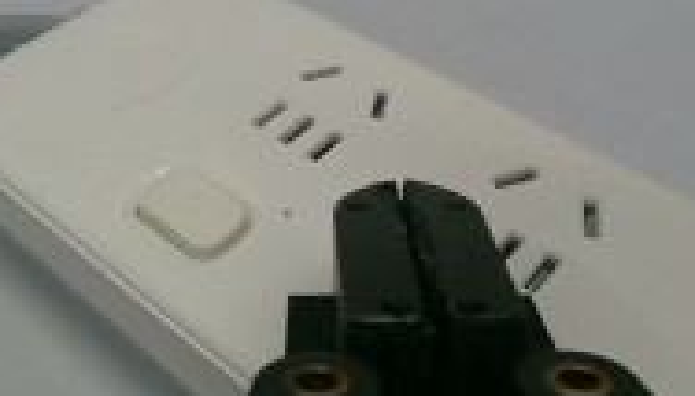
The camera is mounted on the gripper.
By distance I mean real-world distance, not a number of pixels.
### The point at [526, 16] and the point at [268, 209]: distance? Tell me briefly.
Somewhere around 11.2 centimetres.

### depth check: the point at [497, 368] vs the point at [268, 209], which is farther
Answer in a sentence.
The point at [268, 209] sits farther back.

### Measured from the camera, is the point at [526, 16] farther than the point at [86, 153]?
yes

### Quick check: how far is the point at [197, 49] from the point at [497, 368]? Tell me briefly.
Somewhere around 10.1 centimetres.

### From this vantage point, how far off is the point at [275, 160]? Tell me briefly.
Depth: 13.4 centimetres.

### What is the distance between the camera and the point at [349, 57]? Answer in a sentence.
The depth is 15.3 centimetres.

